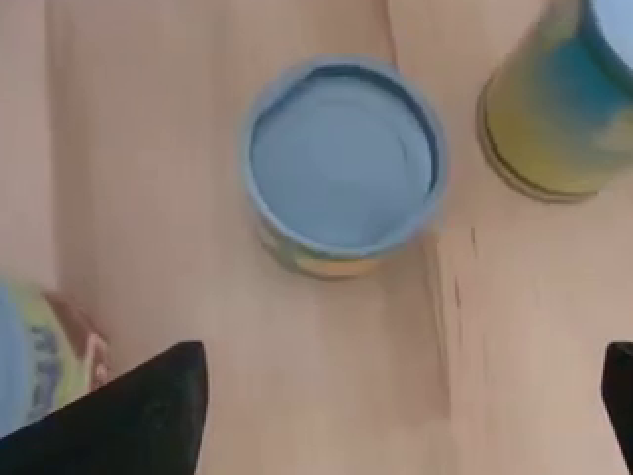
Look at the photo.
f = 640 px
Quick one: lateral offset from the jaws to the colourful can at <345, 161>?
Left by 0.6 in.
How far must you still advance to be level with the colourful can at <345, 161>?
3.9 in.
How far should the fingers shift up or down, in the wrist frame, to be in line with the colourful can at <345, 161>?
Up by 0.5 in.
